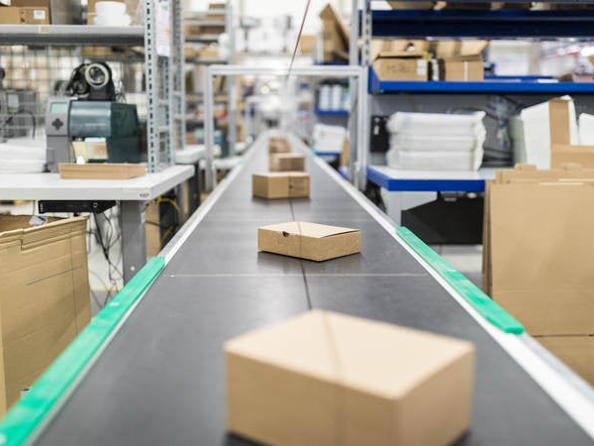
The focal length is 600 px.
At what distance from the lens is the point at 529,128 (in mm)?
2841

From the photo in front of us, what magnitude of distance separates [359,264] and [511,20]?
259 centimetres

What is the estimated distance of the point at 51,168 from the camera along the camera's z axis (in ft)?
7.82

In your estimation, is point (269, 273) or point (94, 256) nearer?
point (269, 273)

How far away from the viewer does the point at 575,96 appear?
3229 mm

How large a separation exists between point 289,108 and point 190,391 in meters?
12.5

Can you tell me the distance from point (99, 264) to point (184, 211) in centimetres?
115

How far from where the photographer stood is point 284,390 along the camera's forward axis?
61 cm

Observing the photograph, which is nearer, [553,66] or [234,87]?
[234,87]

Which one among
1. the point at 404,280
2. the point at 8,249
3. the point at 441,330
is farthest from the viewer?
the point at 8,249

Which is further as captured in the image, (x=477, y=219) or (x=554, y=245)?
(x=477, y=219)

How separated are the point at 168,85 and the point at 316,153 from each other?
3.68 m

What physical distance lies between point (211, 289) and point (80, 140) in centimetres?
140

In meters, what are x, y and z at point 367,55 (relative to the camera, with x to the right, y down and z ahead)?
(0.38, -0.89, 3.17)

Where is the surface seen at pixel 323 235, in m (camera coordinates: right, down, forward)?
(0.06, 0.03, 1.42)

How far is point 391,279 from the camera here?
127cm

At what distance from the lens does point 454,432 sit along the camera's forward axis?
2.08ft

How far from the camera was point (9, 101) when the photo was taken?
3040 millimetres

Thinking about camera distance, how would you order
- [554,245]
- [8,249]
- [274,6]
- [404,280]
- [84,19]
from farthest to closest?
[274,6] > [84,19] > [554,245] > [8,249] > [404,280]

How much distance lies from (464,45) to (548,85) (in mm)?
1286

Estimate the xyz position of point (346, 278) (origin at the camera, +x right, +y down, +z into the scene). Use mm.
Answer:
(107, 118, 1277)

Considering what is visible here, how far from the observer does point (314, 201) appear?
2494 mm

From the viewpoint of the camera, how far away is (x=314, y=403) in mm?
590
